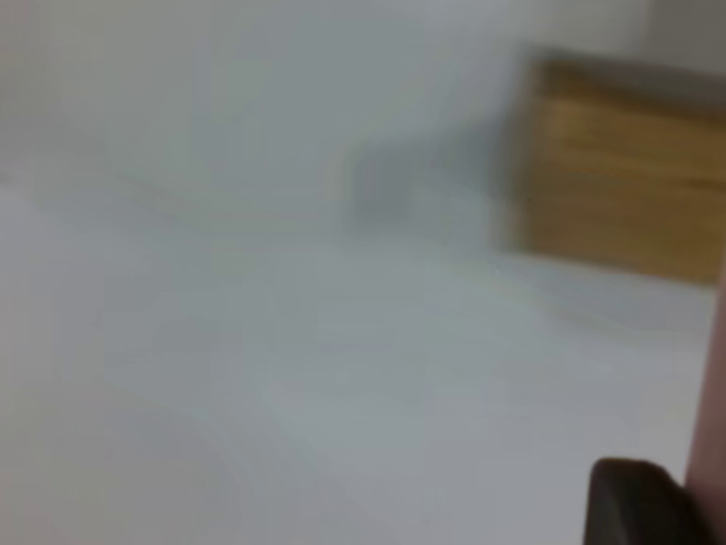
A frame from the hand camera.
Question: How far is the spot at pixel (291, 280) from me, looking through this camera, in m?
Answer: 0.223 m

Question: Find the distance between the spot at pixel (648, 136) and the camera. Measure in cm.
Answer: 17.6 cm

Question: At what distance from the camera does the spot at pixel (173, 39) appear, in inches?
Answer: 8.0 in

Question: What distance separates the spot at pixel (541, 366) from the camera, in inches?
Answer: 8.8 in

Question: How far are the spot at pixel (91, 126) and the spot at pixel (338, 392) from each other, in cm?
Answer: 8.1 cm

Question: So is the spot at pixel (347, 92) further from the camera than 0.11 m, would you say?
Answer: yes

